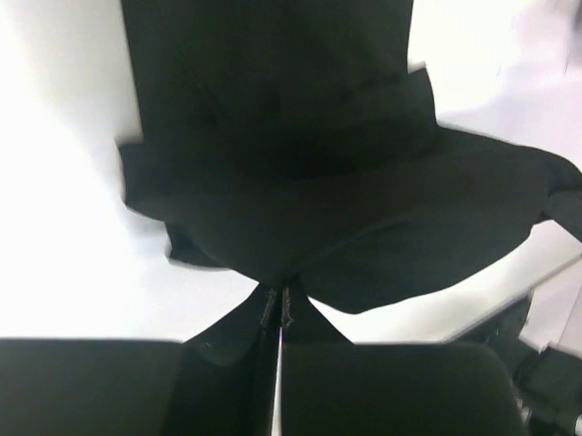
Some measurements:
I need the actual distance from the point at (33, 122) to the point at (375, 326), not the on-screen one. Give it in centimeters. 35.0 centimeters.
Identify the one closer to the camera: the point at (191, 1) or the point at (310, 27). The point at (191, 1).
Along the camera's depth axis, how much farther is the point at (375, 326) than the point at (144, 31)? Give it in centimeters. 21.7 centimeters.
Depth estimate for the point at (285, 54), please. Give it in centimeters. 23.5 centimeters.
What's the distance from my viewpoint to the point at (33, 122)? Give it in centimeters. 18.9 centimeters.
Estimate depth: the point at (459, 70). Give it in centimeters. 32.7 centimeters.
